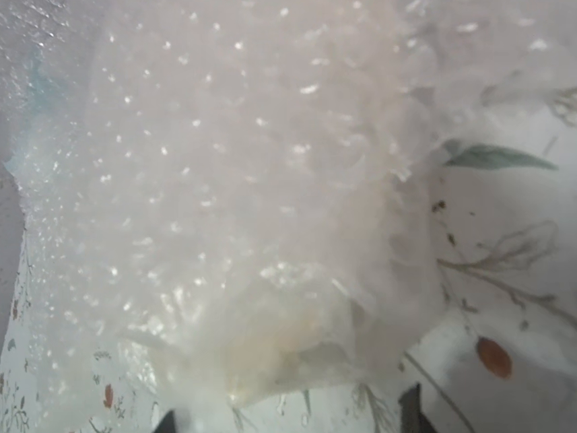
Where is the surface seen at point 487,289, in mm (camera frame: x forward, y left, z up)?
(98, -43, -14)

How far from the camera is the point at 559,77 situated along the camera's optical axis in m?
0.089

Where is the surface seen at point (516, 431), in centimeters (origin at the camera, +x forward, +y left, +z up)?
(9.2, -4.5, -4.0)

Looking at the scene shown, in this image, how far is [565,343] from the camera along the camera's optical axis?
0.086m

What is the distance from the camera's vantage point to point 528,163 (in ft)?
0.305

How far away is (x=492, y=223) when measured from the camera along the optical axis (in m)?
0.098

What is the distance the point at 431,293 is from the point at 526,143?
3.8 centimetres

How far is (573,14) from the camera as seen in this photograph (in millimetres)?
88

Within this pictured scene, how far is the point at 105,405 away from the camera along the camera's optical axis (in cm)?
24.5

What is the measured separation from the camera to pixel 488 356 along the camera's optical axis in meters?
0.097

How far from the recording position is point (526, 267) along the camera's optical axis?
92 mm

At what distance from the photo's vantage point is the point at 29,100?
1.013ft

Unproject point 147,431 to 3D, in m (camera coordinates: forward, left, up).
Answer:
(0.207, 0.062, -0.088)
